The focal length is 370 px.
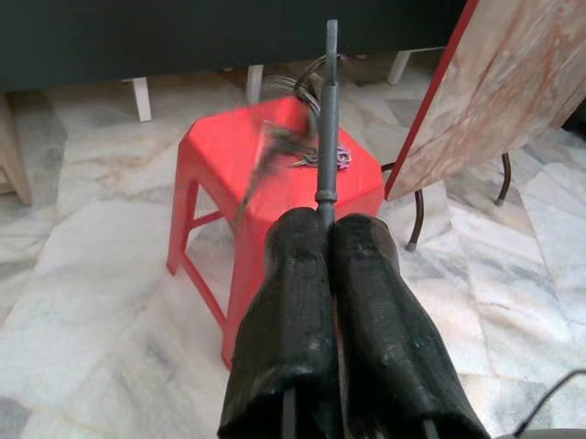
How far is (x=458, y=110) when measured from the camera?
0.79m

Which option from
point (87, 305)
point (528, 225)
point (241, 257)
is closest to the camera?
point (241, 257)

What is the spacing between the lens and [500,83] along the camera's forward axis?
2.693 feet

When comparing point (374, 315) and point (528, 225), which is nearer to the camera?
point (374, 315)

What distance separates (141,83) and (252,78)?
395 millimetres

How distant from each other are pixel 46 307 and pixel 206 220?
412 mm

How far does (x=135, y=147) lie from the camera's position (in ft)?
3.90

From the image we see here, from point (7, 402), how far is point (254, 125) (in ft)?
2.34

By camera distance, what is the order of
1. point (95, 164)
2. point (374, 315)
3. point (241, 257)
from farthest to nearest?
point (95, 164), point (241, 257), point (374, 315)

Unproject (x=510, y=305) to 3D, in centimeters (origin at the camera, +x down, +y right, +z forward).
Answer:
(24.7, 62.5, 107.5)

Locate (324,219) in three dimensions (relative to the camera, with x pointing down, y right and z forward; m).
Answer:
(-0.001, 0.007, 0.098)

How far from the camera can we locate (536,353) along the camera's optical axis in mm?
990

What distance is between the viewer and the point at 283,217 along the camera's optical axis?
9.6cm

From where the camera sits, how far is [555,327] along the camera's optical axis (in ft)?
3.46

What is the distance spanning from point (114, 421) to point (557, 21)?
3.996 ft

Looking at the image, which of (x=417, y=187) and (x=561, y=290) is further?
(x=561, y=290)

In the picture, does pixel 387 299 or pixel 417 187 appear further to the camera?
pixel 417 187

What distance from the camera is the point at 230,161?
58.2 cm

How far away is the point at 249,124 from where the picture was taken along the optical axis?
0.65 m

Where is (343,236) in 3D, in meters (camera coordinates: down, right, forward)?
(0.004, 0.011, 0.088)

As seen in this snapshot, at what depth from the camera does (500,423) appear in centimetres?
85.5

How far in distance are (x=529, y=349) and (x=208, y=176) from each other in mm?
967

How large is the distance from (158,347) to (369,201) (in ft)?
1.85
